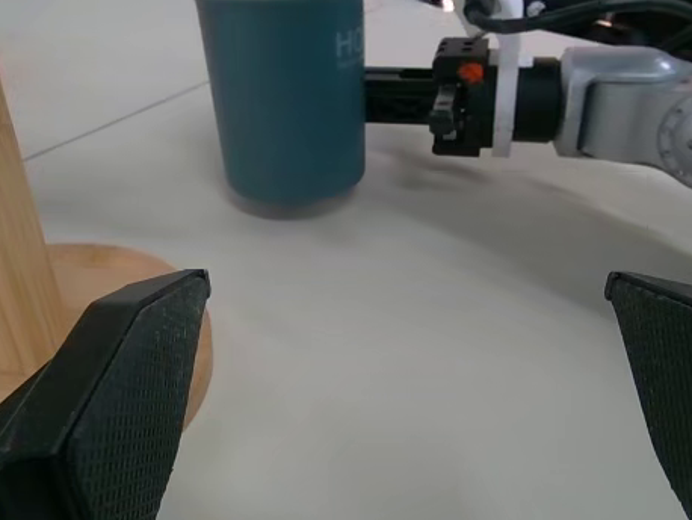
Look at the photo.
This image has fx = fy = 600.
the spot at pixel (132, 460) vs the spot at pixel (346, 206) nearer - the spot at pixel (132, 460)
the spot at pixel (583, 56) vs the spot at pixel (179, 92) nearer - the spot at pixel (583, 56)
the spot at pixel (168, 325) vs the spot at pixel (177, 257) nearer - the spot at pixel (168, 325)
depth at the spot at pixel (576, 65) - 12 inches
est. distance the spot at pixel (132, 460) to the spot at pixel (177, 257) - 9 inches
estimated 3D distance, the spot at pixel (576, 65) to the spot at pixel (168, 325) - 11 inches
